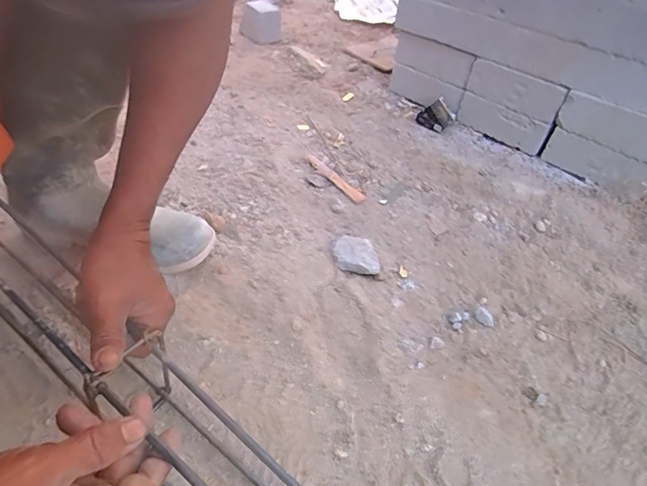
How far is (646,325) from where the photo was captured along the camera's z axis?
529 millimetres

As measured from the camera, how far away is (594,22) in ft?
2.11

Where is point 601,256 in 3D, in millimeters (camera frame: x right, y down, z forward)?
(426, 21, 620)

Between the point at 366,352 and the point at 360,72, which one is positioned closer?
the point at 366,352

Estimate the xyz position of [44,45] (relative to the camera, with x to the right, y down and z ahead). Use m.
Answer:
(-0.256, -0.181, 0.372)

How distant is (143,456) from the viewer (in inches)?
11.33

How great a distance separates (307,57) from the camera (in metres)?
1.06

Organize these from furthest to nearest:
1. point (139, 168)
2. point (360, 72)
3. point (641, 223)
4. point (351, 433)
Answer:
1. point (360, 72)
2. point (641, 223)
3. point (351, 433)
4. point (139, 168)

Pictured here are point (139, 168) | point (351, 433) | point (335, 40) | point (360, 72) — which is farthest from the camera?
point (335, 40)

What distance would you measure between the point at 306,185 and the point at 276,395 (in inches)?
14.82

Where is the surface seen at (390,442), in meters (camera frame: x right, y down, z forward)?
(0.067, 0.200, 0.406)

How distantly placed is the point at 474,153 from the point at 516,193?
0.489 feet

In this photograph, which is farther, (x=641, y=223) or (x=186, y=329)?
(x=641, y=223)

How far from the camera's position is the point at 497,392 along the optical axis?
1.480 feet

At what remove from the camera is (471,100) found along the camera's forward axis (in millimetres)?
868

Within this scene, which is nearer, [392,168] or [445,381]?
[445,381]

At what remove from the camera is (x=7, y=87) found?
393mm

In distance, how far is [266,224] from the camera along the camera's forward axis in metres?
0.62

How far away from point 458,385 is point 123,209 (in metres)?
0.39

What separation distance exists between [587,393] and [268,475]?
0.36 meters

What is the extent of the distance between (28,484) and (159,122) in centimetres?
26.4

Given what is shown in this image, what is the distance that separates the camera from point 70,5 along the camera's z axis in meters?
0.35

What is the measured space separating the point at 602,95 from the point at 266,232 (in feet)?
2.02
